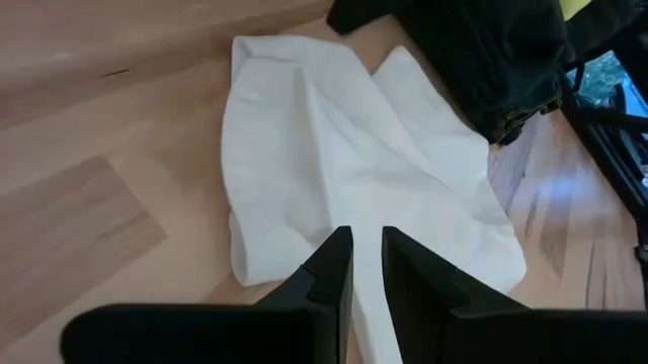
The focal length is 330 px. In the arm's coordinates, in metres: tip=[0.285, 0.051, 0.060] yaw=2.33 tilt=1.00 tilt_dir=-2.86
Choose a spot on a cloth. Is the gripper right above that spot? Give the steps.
Cloth: at (344, 161)
Going straight down, the gripper lands at: (270, 278)
Error right in the picture ≈ 0.031 m
Error up in the picture ≈ 0.066 m
Picture right, in the arm's axes = (cos(yaw), sin(yaw)) = (cos(2.33), sin(2.33)) = (-0.688, 0.725)
Picture up, in the arm's axes = (-sin(yaw), cos(yaw)) = (-0.725, -0.688)
Move = error right × picture right + error up × picture up = 0.031 × (-0.688, 0.725) + 0.066 × (-0.725, -0.688) = (-0.069, -0.023) m
New position = tip + move = (0.285, 0.051) + (-0.069, -0.023) = (0.216, 0.028) m
Length of the move = √((-0.069)² + (-0.023)²) = 0.073 m
Lined up (within 0.02 m)? 0.073 ≥ 0.02, so no
